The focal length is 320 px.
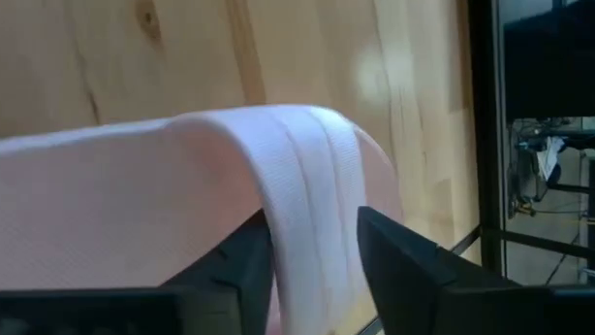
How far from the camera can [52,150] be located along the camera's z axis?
12.2cm

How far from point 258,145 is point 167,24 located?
0.105 meters

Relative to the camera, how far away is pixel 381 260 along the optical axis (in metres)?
0.085

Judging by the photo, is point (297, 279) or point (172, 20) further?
point (172, 20)

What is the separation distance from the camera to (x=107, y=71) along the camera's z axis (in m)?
0.141

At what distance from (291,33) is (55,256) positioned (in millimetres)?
171

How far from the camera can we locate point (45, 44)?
12.6 cm

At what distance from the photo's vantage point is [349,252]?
11.1 cm

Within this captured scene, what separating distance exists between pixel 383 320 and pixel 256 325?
0.036m

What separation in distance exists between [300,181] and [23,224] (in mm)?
110

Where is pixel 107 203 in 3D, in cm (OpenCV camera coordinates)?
(-8.1, 1.5, 13.3)

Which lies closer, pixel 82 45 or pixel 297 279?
pixel 297 279

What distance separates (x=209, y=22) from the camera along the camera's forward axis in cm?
16.7

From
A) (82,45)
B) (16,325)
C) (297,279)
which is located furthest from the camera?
(82,45)

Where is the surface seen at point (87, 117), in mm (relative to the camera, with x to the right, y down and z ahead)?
(-94, -22, 138)

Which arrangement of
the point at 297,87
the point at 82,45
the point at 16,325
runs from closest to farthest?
1. the point at 16,325
2. the point at 82,45
3. the point at 297,87

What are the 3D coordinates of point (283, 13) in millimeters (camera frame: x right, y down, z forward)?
(-9, -96, 195)

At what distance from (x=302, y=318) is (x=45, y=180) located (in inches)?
4.41

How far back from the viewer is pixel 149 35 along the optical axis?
0.150m

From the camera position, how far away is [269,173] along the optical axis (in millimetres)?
87

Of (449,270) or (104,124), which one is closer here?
(449,270)

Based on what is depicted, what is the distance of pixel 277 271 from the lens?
0.295 ft
